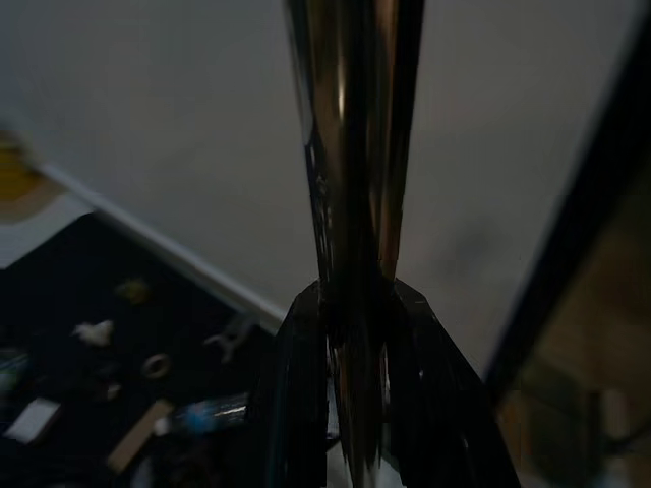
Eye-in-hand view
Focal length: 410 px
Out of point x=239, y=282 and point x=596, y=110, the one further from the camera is point x=239, y=282.
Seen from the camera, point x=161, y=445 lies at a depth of 77.9 cm.
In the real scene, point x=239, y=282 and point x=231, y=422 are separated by 28.4 cm, point to point.
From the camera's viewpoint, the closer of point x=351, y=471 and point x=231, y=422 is point x=351, y=471.
